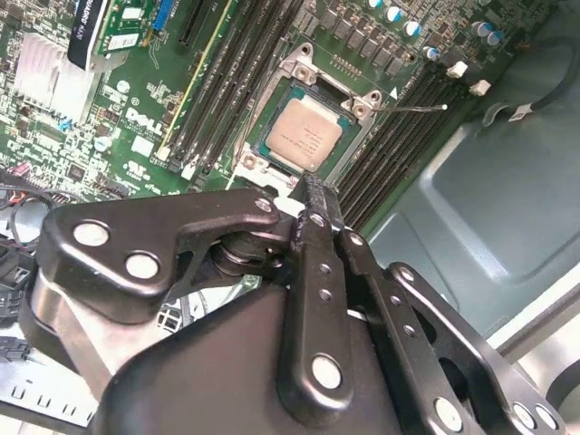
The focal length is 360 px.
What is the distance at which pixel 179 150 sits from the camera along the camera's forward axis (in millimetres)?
255

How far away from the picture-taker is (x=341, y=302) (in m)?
0.082

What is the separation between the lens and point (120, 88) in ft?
0.788

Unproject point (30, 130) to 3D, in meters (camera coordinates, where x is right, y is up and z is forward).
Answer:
(-0.186, 0.062, 0.255)

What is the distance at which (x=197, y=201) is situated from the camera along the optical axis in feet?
0.314

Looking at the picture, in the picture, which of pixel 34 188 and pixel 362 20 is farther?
pixel 34 188

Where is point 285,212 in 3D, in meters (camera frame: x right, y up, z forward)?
(-0.001, 0.001, 0.132)

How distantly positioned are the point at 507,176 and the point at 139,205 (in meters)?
0.196

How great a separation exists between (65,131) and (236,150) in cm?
12.3

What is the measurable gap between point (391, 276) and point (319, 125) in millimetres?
154

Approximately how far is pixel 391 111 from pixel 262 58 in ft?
0.314

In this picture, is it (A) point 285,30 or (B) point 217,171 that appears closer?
(A) point 285,30

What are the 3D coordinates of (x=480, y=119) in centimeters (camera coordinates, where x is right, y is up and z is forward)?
(13.1, 6.6, 24.2)

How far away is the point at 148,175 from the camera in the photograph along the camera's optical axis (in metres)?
0.273

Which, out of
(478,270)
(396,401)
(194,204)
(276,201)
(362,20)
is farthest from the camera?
(362,20)

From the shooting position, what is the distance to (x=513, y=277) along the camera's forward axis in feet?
0.524

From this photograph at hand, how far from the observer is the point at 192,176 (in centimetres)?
26.6

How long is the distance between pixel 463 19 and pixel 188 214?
0.227m

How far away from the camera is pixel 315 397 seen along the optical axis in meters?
0.056

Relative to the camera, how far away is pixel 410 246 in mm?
243

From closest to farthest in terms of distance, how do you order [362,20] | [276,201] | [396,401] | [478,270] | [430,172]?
[396,401] < [276,201] < [478,270] < [362,20] < [430,172]

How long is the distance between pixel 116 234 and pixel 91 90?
0.684 feet
